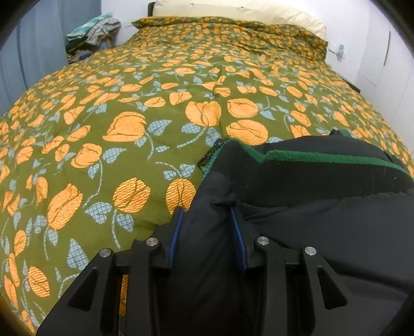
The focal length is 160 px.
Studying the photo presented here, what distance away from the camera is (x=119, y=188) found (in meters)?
0.106

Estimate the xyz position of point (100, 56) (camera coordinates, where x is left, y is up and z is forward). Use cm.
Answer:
(55.9, 60.9, 54.0)

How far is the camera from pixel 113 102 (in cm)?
18.0

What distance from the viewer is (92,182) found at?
10.5cm

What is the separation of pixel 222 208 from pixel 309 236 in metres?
0.063

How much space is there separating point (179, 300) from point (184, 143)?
121 mm

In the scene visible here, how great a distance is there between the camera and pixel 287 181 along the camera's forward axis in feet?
0.334

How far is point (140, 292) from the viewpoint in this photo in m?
0.043

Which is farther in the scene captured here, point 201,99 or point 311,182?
point 201,99

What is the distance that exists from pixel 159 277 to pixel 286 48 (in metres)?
1.336

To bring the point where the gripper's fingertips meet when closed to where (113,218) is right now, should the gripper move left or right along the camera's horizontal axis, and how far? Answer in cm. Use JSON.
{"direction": "left", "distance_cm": 6.2}

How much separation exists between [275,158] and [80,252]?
15.1 cm

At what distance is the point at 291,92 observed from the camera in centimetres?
24.8

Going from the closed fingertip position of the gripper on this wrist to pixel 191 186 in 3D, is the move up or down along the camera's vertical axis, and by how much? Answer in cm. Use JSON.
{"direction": "up", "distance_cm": 2.4}

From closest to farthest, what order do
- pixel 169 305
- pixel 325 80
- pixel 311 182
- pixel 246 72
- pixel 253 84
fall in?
pixel 169 305 < pixel 311 182 < pixel 253 84 < pixel 246 72 < pixel 325 80

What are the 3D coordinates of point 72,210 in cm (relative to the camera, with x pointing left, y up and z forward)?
(10.3, -3.0, 8.8)

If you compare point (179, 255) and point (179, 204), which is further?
point (179, 204)

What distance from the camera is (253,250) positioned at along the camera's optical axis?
0.070 metres

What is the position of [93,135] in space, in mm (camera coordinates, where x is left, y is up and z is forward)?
(122, 39, 139)

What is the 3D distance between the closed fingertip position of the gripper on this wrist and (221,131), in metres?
0.080

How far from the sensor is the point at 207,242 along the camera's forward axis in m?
0.089

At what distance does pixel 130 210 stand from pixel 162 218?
23 mm

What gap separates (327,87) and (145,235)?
1.990ft

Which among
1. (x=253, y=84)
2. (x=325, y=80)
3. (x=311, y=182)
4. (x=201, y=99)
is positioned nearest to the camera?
(x=311, y=182)

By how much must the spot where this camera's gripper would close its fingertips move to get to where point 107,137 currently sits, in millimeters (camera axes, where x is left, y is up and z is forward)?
(99, 69, 7)

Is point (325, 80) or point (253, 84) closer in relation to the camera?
point (253, 84)

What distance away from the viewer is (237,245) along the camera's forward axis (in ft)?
0.264
